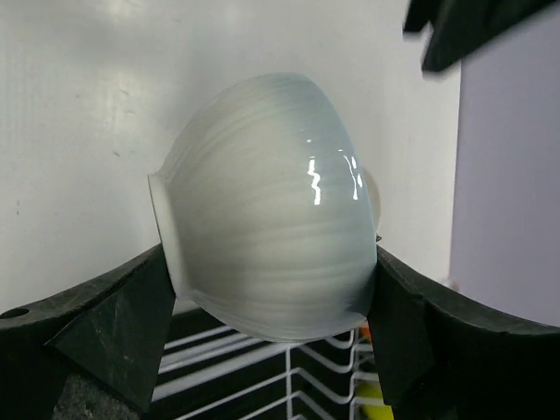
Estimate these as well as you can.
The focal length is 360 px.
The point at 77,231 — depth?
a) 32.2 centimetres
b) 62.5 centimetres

a

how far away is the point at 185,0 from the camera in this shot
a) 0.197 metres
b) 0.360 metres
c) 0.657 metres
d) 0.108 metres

b

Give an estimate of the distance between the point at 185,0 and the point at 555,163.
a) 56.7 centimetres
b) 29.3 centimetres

a

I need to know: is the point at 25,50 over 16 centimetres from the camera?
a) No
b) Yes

b

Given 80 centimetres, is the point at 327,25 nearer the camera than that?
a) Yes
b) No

a

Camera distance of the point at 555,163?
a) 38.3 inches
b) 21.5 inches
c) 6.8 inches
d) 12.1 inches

b

